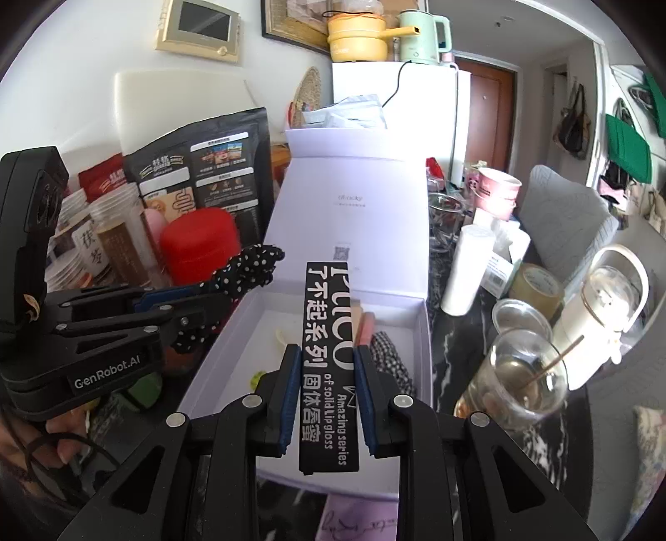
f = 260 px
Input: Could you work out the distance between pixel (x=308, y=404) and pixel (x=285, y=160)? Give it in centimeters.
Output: about 54 cm
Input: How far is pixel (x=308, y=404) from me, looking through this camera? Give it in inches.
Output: about 4 in
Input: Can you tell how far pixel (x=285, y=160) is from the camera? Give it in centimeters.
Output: about 52 cm
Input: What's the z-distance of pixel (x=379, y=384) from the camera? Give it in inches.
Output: about 4 in
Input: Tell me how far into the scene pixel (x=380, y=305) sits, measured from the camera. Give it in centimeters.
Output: about 31 cm
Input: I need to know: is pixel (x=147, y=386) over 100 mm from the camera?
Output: yes
